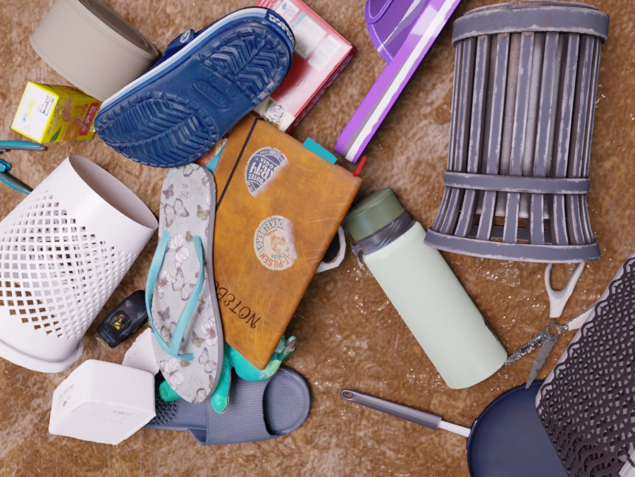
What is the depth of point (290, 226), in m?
0.695
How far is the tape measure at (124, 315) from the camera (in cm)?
82.3
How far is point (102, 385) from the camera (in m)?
0.739
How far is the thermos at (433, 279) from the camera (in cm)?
72.4
